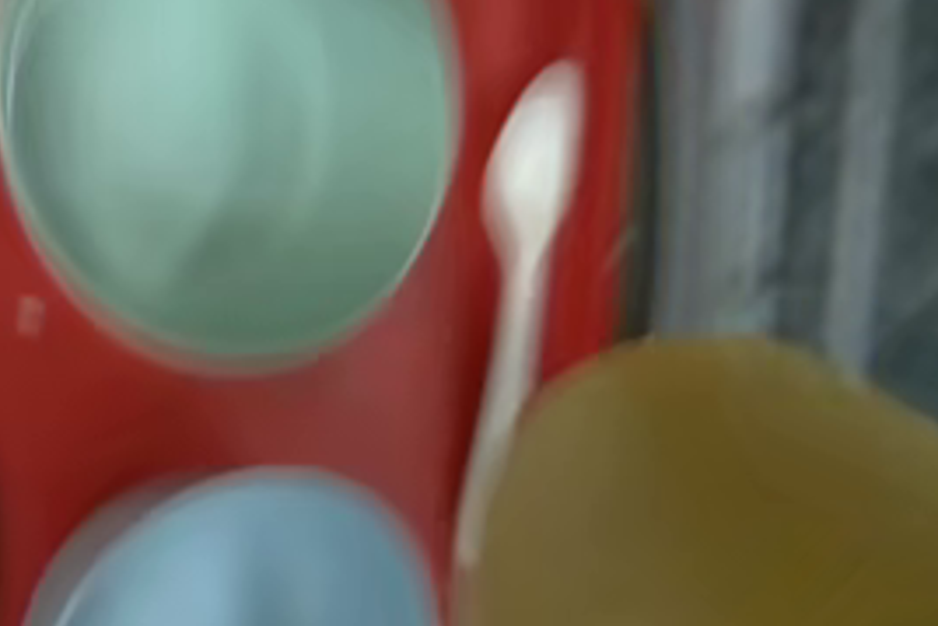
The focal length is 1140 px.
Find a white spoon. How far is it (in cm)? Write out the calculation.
Location: (537, 148)
Opposite edges: (455, 552), (552, 68)
Apparent size = sqrt((552 - 455)^2 + (552 - 68)^2) = 494 px
True size ≈ 15.4 cm
Depth = focal length * true size / apparent size = 1140 * 15.4 / 494 = 35.5 cm
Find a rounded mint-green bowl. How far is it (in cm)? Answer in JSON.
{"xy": [225, 99], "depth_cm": 28.3}
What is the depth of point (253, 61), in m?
0.28
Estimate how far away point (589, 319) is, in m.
0.37
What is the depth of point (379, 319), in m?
0.33
